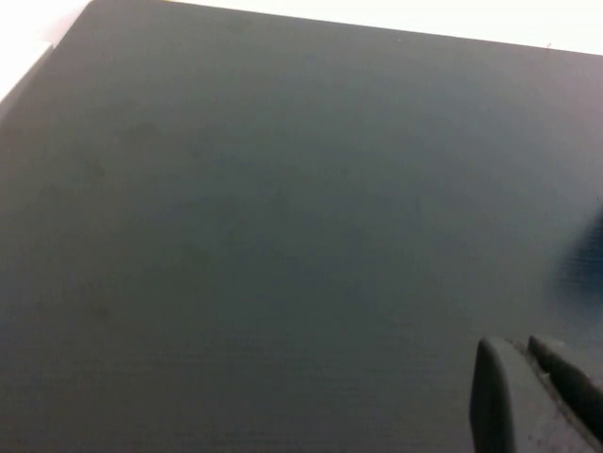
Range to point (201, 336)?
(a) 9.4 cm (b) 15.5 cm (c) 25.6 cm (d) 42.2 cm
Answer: c
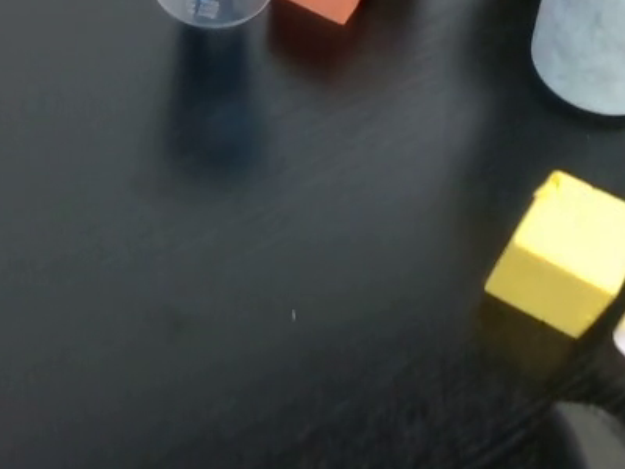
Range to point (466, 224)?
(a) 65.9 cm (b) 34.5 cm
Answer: b
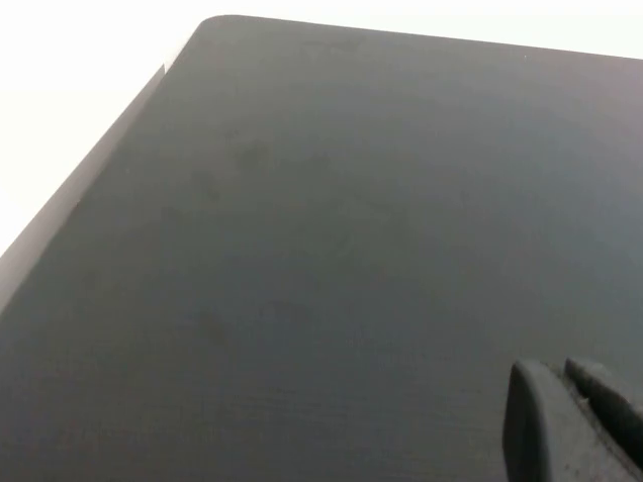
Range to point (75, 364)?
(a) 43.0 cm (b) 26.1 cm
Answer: b
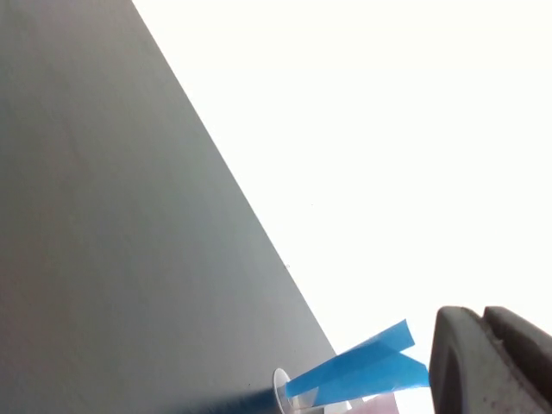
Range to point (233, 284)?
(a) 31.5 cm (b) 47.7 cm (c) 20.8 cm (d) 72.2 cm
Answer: b
